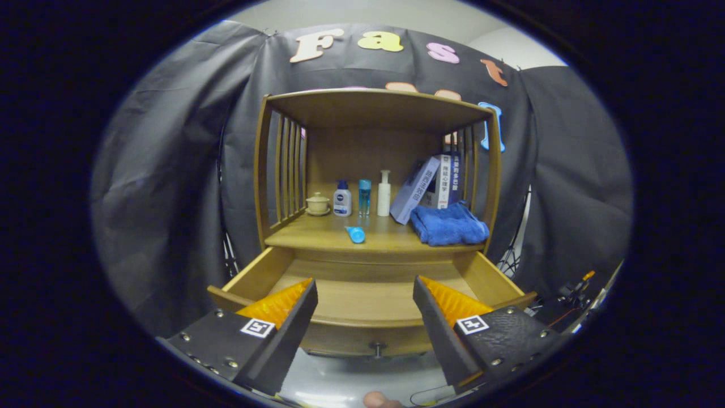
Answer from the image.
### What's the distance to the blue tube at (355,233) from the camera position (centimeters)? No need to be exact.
41

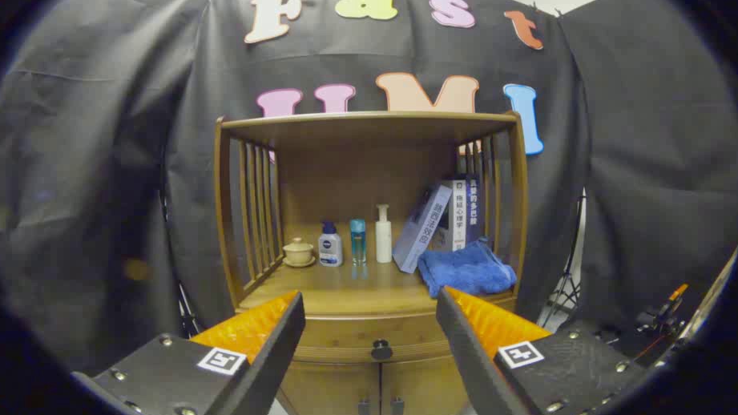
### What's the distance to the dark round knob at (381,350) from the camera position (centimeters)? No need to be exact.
42

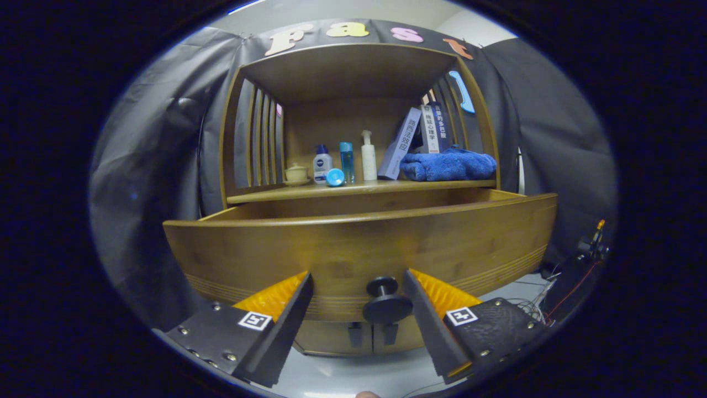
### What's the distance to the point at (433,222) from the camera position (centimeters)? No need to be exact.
15

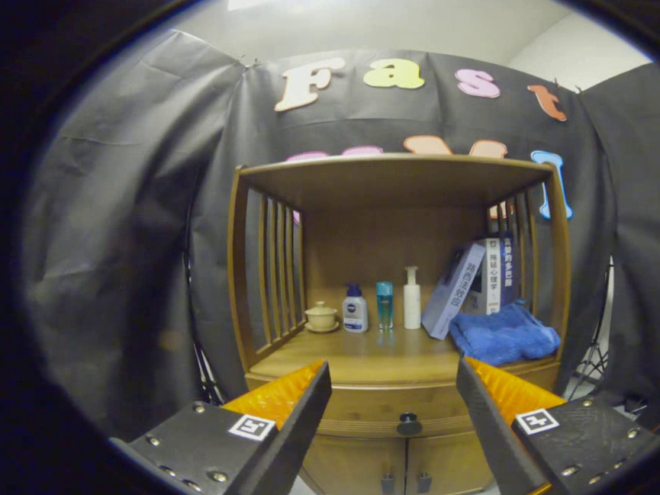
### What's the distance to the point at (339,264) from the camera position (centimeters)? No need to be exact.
73

